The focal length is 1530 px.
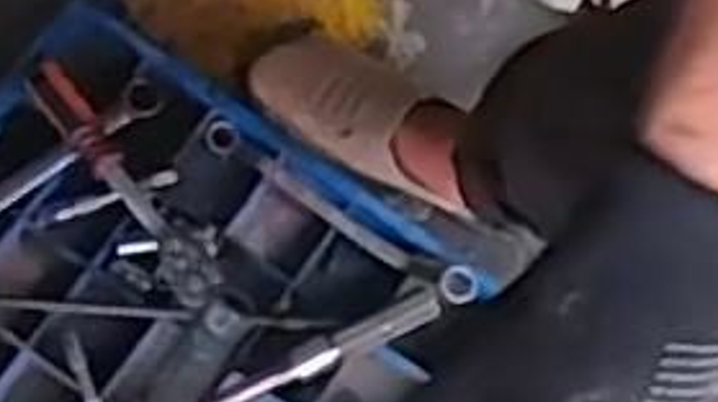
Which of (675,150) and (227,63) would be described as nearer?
(675,150)

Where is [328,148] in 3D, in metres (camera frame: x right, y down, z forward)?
(-0.026, -0.044, 1.289)

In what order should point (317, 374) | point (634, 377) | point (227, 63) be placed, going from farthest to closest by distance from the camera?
1. point (227, 63)
2. point (317, 374)
3. point (634, 377)

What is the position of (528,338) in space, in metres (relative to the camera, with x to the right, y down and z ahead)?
(0.041, 0.033, 0.372)

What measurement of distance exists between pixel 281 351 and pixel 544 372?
0.88m

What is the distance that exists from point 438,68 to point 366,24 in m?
0.10

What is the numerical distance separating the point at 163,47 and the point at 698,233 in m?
1.01

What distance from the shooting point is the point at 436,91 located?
4.288 ft

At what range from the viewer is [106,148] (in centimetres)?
127.5

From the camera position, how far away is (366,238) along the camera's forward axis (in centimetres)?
127.7

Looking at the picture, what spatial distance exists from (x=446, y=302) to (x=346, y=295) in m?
0.09

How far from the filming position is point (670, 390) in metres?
0.36

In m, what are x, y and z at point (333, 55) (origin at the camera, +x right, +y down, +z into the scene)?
(-0.022, -0.126, 1.323)

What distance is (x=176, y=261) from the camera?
126.5 cm

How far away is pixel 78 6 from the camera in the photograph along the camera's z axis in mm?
1335

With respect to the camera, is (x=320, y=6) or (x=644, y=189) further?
(x=320, y=6)

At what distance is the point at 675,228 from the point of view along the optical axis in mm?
364

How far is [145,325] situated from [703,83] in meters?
0.94

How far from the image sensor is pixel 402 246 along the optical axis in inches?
50.10

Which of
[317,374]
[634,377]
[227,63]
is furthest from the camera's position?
[227,63]

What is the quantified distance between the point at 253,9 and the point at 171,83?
0.13 meters

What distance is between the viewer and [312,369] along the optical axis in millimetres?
1243

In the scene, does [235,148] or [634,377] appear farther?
[235,148]
